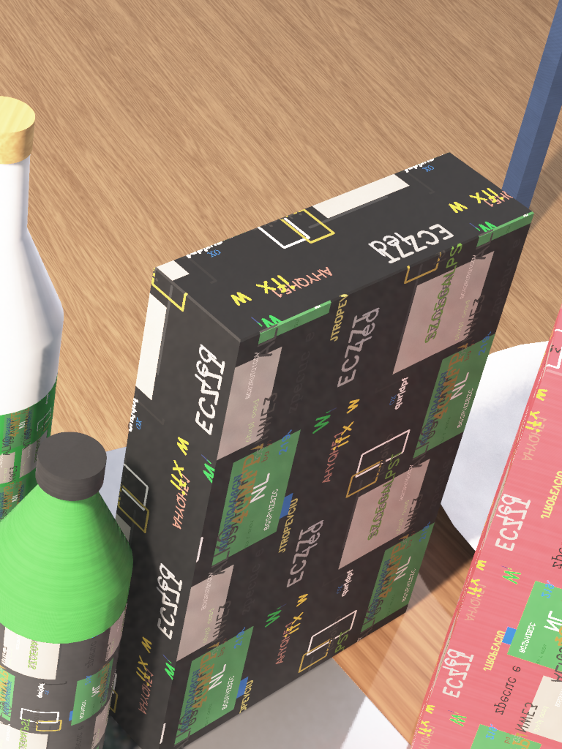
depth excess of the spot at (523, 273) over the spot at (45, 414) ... 1772 mm
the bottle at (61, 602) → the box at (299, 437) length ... 131 mm
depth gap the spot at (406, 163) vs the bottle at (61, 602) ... 2062 mm
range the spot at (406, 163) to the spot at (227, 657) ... 2023 mm
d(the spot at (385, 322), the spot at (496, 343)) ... 1744 mm
